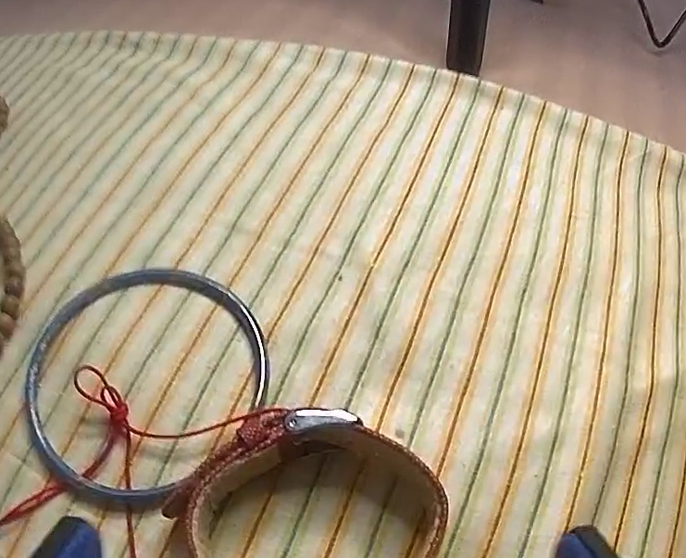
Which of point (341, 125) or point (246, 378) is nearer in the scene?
point (246, 378)

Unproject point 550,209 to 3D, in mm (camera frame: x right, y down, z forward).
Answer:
(73, -26, 193)

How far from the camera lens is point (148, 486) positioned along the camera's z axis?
13.3cm

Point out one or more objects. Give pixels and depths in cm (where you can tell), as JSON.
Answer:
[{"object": "blue-grey bangle", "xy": [148, 381]}, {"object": "red-strap watch", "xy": [319, 531], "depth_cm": 13.0}]

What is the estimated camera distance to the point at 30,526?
12.4 centimetres

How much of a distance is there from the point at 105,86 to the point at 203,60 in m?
0.04

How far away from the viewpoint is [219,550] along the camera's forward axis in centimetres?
12.6

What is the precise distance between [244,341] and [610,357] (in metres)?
0.11

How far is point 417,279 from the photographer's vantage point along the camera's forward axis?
173 mm

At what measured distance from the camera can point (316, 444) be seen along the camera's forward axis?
0.13 metres

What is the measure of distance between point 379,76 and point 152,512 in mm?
186

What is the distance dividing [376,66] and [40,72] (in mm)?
157

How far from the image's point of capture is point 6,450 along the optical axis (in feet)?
0.44

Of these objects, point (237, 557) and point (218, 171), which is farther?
point (218, 171)

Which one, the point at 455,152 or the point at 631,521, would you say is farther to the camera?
the point at 455,152

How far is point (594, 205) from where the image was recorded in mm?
197

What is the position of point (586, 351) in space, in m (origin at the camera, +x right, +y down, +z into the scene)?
(0.074, 0.020, 0.161)

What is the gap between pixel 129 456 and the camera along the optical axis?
13.7 centimetres
